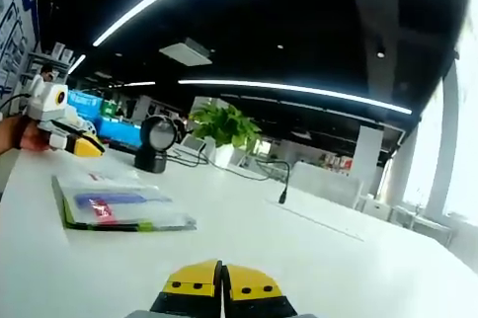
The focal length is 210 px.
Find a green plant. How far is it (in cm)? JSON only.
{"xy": [223, 125], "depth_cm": 98.4}
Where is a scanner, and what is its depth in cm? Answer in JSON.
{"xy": [155, 141], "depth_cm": 47.3}
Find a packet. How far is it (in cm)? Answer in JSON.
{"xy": [115, 202], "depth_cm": 20.4}
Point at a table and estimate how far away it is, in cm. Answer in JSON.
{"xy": [376, 283], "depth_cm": 19.2}
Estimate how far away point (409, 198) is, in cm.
256.7
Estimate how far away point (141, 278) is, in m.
0.129
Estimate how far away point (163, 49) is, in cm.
390.1
